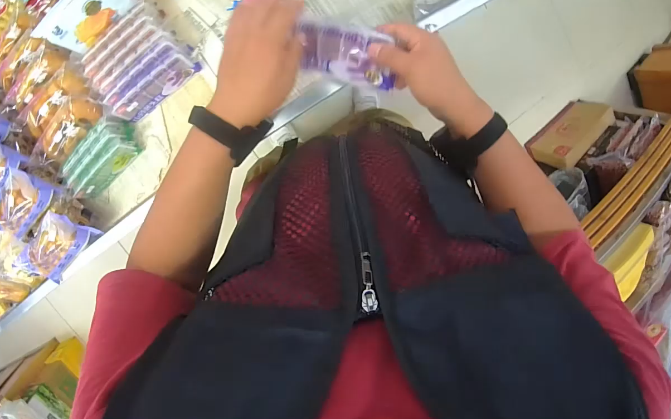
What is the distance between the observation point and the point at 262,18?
290 millimetres

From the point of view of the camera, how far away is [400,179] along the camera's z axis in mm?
285

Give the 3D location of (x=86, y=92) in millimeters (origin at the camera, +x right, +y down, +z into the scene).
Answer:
(-399, -184, 423)

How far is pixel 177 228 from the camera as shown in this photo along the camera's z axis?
30.5 cm

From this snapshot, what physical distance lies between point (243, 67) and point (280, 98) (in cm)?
5.0

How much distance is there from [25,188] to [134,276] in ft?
1.192

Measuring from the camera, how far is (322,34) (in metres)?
0.362

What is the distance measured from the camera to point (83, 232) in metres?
0.499

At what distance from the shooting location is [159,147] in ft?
1.751

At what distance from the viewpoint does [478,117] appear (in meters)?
0.328

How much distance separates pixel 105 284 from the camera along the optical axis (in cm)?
27.4

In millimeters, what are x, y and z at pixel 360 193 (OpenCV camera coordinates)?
(20, -12, 269)

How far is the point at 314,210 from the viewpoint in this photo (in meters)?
0.272

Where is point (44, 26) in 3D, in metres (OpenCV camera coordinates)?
(-0.433, -0.271, 0.319)
